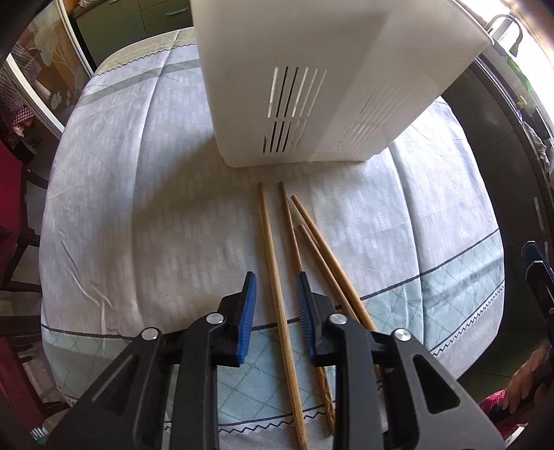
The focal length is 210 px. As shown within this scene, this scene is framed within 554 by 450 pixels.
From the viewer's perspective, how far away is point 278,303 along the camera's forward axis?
13.9cm

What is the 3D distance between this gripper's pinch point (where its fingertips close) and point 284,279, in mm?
16

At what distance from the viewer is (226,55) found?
0.061m

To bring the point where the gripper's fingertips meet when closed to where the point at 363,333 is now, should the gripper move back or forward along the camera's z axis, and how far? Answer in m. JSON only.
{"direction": "back", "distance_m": 0.064}

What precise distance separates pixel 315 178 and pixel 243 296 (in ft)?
0.361

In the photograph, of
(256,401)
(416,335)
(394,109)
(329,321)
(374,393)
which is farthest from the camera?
(416,335)

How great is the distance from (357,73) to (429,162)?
0.186 m

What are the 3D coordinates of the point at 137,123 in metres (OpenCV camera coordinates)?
(-0.137, -0.103, 0.161)

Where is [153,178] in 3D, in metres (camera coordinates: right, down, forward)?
(-0.100, -0.040, 0.151)

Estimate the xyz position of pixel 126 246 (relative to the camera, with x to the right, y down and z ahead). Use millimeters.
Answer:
(-115, 16, 136)

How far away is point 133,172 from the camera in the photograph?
14.9 cm

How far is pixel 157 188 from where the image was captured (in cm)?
14.9

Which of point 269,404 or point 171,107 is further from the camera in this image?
point 171,107

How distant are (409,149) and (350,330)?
212 millimetres

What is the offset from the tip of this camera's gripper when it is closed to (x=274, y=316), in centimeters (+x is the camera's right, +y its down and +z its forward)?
(0.0, 2.7, 0.8)

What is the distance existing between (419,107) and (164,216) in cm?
19.3

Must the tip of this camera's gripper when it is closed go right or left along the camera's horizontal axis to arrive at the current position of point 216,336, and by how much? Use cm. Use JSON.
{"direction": "left", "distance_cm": 2.2}

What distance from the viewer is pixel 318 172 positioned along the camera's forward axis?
0.549ft

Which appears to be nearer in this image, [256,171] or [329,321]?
[329,321]

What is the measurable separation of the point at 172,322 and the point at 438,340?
0.800 ft

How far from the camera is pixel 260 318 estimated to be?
0.450ft

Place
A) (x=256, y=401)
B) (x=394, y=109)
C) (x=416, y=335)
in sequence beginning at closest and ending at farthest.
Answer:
(x=394, y=109) < (x=256, y=401) < (x=416, y=335)

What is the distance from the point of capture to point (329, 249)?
150 mm

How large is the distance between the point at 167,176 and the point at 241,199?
65 millimetres

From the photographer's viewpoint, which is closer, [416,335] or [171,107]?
[416,335]

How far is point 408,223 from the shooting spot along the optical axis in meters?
0.168

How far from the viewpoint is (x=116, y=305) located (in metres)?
0.123
